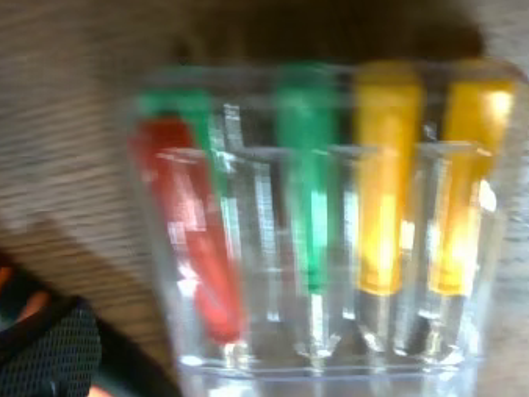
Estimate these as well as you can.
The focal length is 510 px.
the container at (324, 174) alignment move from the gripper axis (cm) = right: 0.1, then up: 2.6
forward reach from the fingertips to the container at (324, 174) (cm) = 1.0
